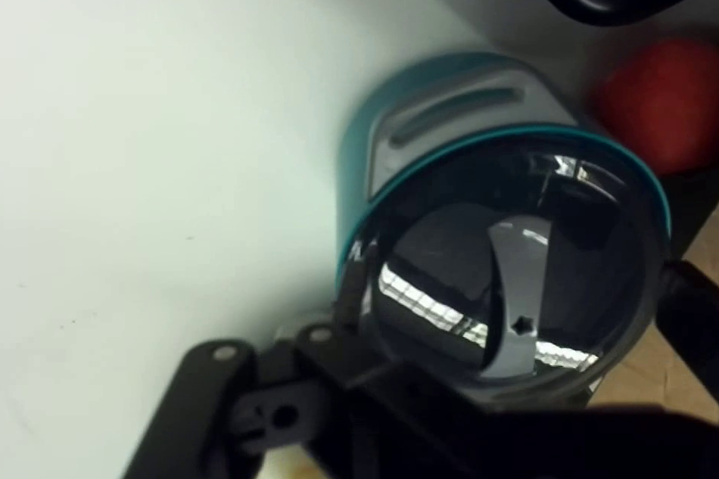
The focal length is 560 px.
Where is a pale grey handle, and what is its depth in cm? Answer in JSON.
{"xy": [408, 132], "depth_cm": 15.6}
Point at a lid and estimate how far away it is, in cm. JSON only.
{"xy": [512, 241], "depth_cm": 16.9}
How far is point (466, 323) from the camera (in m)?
0.180
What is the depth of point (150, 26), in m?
0.202
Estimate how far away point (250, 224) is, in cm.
25.6
